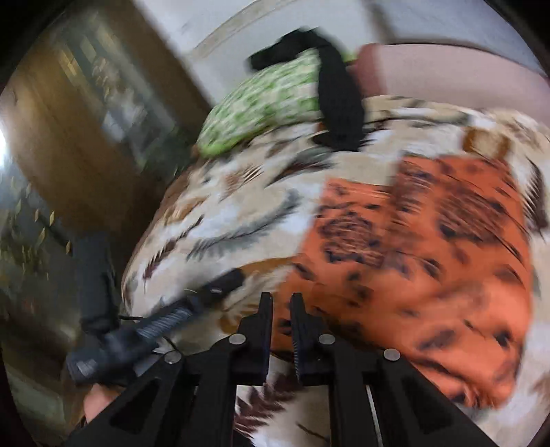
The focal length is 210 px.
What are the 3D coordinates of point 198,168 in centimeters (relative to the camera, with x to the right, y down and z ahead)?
(-26.2, -23.9, 62.4)

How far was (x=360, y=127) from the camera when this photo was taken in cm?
38.7

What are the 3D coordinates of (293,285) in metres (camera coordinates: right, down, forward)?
(0.016, 0.047, 0.221)

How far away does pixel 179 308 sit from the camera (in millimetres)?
105

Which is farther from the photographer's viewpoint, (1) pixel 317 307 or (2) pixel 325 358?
(1) pixel 317 307

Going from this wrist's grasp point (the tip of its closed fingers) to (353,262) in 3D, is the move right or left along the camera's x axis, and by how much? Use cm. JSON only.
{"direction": "right", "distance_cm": 7.3}

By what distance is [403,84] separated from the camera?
14.18 inches

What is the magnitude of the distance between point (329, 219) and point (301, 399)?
8.16 inches

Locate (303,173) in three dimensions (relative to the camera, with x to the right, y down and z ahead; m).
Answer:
(0.044, -0.126, 0.371)

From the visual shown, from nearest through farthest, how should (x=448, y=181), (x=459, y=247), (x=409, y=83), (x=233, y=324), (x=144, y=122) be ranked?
(x=459, y=247), (x=448, y=181), (x=233, y=324), (x=409, y=83), (x=144, y=122)

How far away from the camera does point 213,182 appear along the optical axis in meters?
0.560

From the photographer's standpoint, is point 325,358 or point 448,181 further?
point 448,181

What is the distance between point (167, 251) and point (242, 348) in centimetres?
42.1

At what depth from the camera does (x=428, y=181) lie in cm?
18.4

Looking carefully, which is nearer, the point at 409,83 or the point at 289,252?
the point at 289,252

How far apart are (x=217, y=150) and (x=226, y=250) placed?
41.8 cm

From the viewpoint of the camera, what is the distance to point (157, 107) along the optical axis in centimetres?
77.4

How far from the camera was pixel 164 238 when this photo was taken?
479mm

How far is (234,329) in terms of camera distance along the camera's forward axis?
23.5cm

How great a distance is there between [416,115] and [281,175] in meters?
0.350

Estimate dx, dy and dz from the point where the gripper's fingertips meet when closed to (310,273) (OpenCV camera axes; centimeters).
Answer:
(3.2, -0.3, 9.0)

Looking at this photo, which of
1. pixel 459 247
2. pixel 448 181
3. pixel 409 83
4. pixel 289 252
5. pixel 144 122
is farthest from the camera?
pixel 144 122

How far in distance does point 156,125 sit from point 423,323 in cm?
118.8

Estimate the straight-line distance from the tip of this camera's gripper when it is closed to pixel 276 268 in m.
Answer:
0.143

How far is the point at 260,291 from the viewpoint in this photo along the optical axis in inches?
10.18

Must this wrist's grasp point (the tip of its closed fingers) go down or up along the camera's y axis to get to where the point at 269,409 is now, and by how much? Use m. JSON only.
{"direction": "down", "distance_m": 0.130}

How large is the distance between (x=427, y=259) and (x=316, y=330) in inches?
4.81
